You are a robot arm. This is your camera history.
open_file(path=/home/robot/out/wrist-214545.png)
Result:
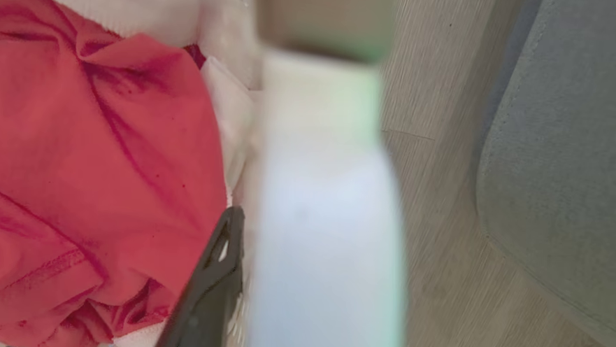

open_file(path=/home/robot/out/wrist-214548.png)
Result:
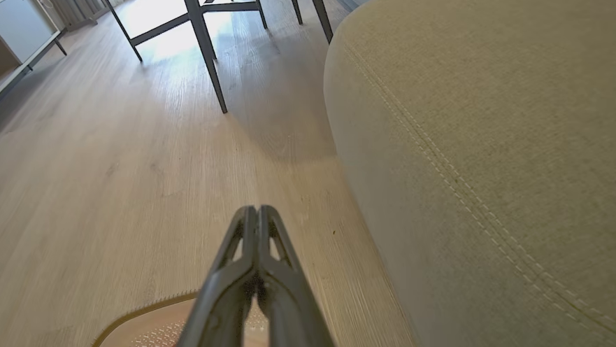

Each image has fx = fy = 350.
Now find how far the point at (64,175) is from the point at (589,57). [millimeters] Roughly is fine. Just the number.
1301
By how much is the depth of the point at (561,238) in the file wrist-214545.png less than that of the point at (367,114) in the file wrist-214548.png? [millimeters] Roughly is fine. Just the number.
159
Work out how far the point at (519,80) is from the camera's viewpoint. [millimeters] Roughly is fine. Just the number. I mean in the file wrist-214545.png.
269
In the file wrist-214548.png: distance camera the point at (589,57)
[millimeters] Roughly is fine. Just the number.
247
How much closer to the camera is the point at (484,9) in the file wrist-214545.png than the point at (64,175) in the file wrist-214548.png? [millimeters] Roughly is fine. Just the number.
679
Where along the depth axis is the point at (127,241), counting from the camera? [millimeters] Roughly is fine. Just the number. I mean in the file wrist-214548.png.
764
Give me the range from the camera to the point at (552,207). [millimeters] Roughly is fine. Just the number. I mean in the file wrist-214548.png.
208
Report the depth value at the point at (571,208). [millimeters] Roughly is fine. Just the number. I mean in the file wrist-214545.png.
211
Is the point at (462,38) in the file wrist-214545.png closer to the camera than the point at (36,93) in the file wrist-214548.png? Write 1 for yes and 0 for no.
1
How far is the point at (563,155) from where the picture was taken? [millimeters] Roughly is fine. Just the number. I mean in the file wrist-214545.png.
221
